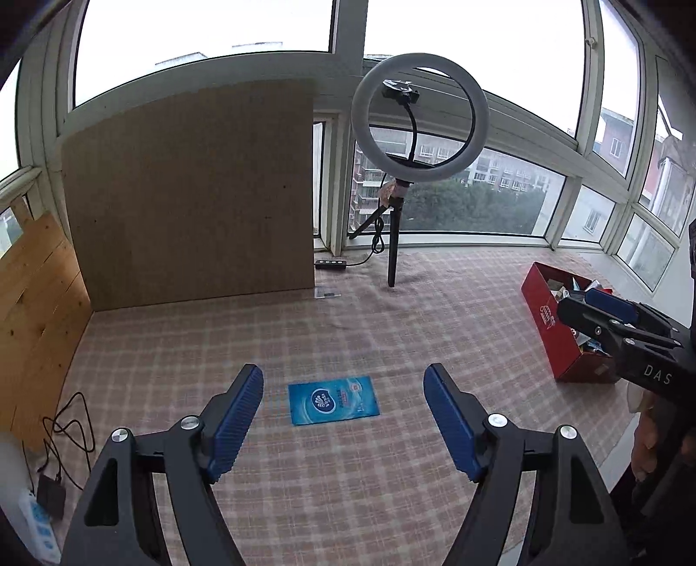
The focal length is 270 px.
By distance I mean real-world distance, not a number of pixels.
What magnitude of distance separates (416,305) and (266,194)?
359 mm

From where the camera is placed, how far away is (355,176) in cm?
58.9

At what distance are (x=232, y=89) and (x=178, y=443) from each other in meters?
0.492

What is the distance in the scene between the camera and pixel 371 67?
39.5cm

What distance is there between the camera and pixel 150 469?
57 millimetres

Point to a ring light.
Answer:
(420, 118)

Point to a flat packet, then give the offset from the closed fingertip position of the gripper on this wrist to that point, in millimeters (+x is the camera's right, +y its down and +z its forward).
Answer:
[334, 399], offset (-13, 113, 230)

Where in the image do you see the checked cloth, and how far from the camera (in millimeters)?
(392, 331), 472 millimeters

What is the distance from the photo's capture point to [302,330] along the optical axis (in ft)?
1.500

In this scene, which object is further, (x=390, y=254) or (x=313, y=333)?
(x=390, y=254)

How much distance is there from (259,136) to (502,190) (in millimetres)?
718

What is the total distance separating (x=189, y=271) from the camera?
1.507ft

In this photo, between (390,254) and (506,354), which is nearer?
(506,354)

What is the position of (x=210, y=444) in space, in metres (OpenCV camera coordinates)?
(-0.041, 0.045, 0.065)

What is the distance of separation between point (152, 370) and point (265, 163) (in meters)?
0.404

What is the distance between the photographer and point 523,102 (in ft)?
1.633

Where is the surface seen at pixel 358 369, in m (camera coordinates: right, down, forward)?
(0.023, 0.115, 0.406)

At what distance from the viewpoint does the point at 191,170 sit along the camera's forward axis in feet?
1.225

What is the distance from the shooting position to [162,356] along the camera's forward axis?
1.246 ft

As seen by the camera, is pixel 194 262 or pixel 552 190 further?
pixel 552 190
